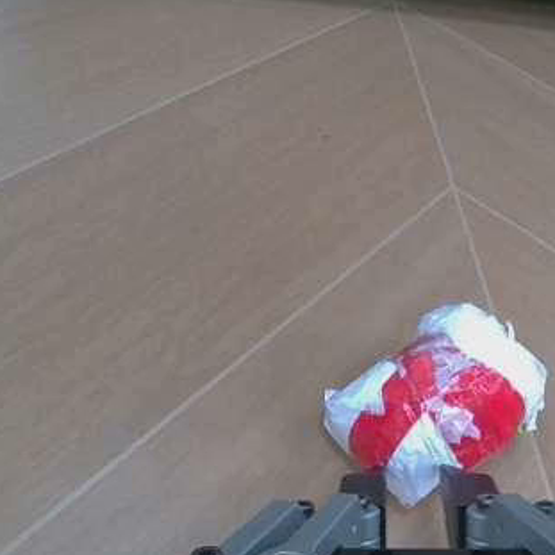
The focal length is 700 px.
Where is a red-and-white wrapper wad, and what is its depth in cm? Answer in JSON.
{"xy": [438, 404], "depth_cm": 23.1}
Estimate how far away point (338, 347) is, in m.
0.29
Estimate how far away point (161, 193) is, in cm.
32.2
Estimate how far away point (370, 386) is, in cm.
23.7
